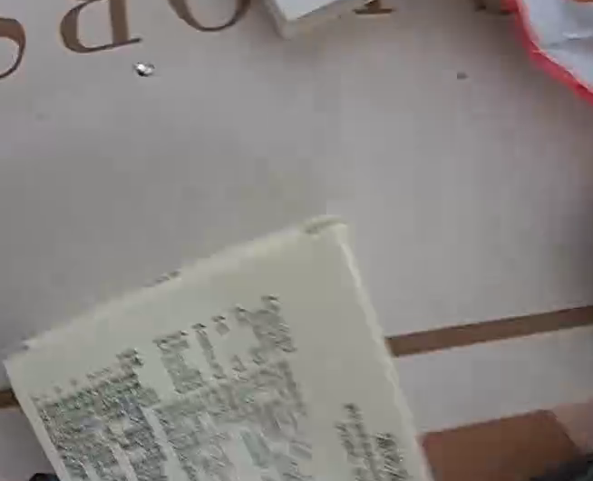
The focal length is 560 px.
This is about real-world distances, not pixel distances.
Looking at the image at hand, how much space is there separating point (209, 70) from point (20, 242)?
0.058 metres

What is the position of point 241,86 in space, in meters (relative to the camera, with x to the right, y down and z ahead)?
(-0.012, -0.034, 0.118)

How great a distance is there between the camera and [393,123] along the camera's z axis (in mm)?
121

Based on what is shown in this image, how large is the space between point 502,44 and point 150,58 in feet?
0.263

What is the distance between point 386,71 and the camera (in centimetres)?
12.0

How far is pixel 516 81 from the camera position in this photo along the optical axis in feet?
0.399

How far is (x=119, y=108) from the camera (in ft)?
0.385

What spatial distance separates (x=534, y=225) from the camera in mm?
125

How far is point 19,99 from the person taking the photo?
0.116 meters

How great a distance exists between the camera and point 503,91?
4.79 inches

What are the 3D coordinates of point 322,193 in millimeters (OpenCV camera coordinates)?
(6, -10, 121)

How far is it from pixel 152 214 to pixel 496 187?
78 millimetres

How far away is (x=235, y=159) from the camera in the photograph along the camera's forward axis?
0.119m

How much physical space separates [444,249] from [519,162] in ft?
0.091

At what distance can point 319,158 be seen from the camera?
121mm

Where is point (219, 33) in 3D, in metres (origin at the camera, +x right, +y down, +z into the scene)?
(-0.016, -0.046, 0.117)

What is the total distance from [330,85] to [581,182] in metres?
0.065

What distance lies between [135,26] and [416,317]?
9.2 centimetres
